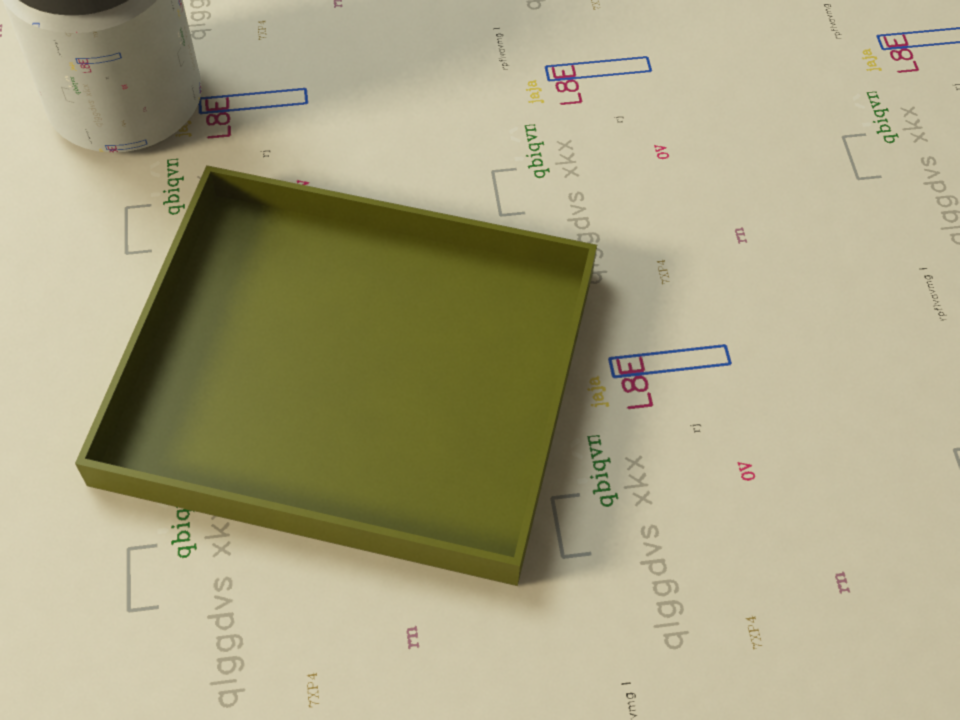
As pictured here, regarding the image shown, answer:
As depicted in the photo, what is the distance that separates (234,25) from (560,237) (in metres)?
0.214

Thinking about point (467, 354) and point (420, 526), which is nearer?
point (420, 526)

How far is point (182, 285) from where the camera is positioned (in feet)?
1.951

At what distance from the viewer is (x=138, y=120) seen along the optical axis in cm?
61.5

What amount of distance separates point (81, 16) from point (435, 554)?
0.870ft

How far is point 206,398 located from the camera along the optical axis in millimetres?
566

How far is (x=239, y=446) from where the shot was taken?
55.5 cm

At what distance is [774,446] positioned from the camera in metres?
0.562

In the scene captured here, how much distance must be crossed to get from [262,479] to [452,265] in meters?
0.130

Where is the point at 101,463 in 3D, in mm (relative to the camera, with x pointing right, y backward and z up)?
(-148, -530, -40)

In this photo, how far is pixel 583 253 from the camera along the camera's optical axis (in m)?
0.591

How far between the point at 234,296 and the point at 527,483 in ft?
0.507

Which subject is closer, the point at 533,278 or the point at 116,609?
the point at 116,609

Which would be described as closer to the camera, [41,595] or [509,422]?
[41,595]

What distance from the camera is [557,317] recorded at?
23.20 inches

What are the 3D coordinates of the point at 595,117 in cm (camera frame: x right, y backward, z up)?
(5.5, -65.2, 11.6)

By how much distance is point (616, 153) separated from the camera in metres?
0.641
